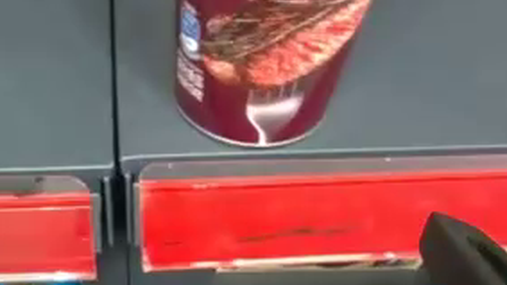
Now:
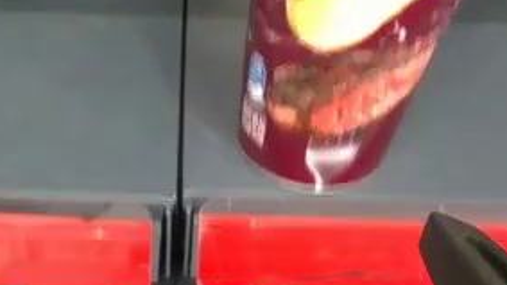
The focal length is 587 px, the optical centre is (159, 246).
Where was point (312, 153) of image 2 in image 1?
[253, 107]
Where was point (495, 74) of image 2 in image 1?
[437, 9]
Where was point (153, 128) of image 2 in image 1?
[83, 88]
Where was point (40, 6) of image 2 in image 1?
out of view
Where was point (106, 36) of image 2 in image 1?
out of view
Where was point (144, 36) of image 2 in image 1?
out of view
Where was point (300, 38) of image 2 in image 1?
out of view
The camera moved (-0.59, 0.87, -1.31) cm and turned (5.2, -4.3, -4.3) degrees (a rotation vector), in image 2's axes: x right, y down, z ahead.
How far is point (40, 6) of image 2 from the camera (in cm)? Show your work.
Match in image 1: out of view, so can't triangulate
Estimated depth: about 32.7 cm
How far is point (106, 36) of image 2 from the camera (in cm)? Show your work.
Match in image 1: out of view, so can't triangulate
Estimated depth: about 31.0 cm
